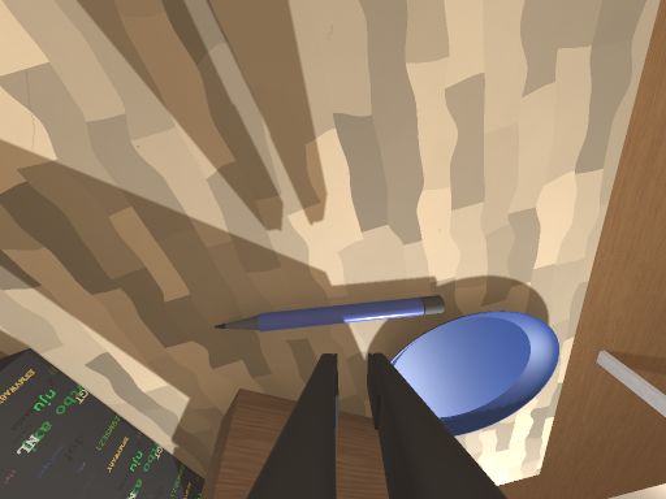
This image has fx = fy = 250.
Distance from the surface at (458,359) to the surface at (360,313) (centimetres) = 10
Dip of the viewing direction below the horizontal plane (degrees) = 63
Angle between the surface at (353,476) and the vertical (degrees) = 0
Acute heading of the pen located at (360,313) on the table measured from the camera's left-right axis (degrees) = 2
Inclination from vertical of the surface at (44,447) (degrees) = 0
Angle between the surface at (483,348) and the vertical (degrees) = 90
